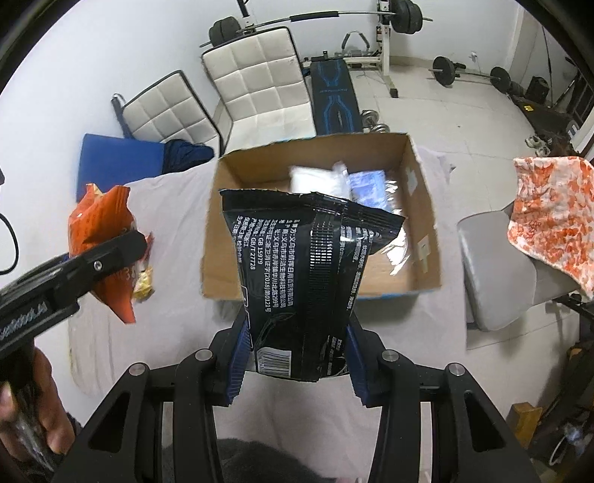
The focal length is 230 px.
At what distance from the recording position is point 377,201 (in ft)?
1.227

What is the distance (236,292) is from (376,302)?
0.832 feet

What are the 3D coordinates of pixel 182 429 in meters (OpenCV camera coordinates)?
(-0.030, 0.049, 0.040)

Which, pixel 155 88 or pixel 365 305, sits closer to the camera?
pixel 365 305

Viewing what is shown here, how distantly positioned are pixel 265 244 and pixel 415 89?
2.122 metres

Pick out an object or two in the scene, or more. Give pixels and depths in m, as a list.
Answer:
- box (221, 259): 0.388 m

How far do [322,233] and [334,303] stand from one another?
3.0 centimetres

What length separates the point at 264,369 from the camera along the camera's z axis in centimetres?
10.5

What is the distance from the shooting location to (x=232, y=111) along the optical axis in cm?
99.7

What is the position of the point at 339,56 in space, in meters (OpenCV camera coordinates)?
(0.365, -1.593, 1.510)

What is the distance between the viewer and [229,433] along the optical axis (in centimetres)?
33.1

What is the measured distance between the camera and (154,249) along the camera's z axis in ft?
1.674

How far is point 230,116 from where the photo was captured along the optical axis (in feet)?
3.389

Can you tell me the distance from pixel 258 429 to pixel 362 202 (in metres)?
0.461

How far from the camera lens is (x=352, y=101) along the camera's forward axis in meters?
1.299

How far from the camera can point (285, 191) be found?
464 mm

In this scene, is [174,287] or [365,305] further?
[174,287]

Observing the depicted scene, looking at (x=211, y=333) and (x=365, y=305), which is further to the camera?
(x=211, y=333)
